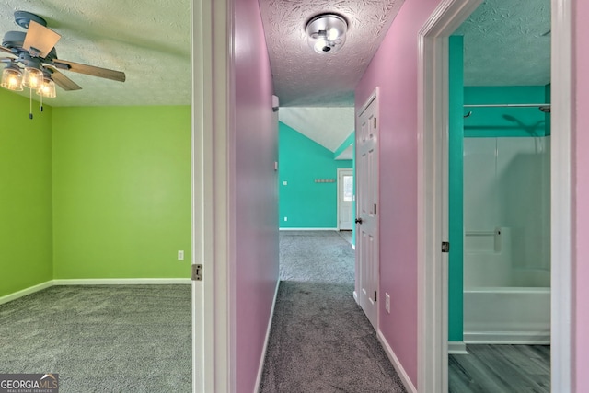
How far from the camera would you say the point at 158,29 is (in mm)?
1793

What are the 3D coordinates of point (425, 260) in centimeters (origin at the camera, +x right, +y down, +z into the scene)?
(69, 33, 134)

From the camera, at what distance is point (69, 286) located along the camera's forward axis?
3.25 metres

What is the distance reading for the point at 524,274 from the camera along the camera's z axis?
2.60 metres

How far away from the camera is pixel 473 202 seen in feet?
8.57

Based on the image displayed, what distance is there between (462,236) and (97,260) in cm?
411

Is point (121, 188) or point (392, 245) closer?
point (392, 245)

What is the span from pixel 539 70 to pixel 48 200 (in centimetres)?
542

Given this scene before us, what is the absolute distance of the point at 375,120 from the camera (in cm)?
214

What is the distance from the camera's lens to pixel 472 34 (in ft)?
5.88

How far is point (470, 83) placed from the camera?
2.46m

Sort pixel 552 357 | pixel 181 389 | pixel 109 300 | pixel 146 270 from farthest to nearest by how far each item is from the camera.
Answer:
pixel 146 270
pixel 109 300
pixel 181 389
pixel 552 357

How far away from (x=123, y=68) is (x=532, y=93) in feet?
12.8

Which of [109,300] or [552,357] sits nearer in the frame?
[552,357]

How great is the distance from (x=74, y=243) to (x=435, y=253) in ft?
13.5

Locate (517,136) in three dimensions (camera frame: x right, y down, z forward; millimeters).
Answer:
(2246, -602, 2580)

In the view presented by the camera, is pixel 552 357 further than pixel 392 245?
No

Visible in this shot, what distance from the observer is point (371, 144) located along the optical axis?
229cm

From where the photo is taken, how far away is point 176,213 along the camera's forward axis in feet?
11.0

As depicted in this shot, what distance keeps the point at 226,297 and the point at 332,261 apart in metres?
3.85

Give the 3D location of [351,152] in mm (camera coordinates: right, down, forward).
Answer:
(1582, -1234, 7164)

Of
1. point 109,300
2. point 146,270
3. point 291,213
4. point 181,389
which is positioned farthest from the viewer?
point 291,213

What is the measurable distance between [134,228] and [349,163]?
22.9 ft
